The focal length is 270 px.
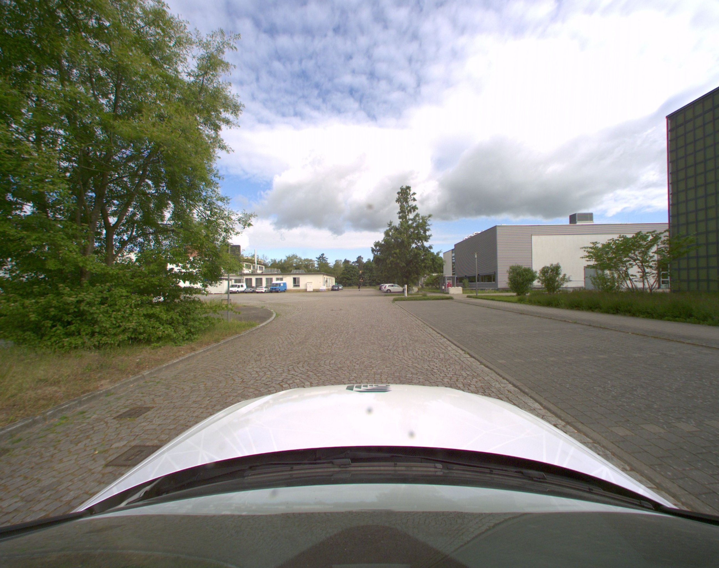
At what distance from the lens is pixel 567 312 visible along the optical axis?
11298 mm

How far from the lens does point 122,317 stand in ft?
17.3

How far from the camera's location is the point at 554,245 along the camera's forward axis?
34833 mm

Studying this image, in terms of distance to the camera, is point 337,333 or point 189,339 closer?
point 189,339

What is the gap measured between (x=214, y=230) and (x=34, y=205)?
3.07 meters

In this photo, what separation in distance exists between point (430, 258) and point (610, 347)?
87.2 feet

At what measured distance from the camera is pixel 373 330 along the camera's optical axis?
29.1ft

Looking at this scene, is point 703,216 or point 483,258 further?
point 483,258

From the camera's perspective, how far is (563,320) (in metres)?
9.20

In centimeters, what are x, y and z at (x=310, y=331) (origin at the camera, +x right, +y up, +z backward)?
(-180, -161, -896)

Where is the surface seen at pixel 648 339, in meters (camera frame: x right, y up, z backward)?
(6.47, -1.28, -6.14)

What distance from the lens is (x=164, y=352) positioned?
19.0ft

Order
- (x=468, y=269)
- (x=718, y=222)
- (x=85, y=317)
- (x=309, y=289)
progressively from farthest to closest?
1. (x=309, y=289)
2. (x=468, y=269)
3. (x=718, y=222)
4. (x=85, y=317)

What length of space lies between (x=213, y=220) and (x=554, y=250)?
40199mm

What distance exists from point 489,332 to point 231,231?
743 cm

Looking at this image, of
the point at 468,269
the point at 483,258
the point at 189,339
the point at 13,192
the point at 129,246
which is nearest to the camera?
the point at 13,192

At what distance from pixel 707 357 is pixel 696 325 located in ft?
14.2

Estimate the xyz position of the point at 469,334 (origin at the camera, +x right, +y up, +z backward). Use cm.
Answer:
(299, -146, -765)

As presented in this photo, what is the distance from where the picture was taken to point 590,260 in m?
13.6

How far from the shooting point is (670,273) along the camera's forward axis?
12.2 meters

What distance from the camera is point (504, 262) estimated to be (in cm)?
3489

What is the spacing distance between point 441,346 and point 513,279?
66.2ft

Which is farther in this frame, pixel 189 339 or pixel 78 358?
pixel 189 339
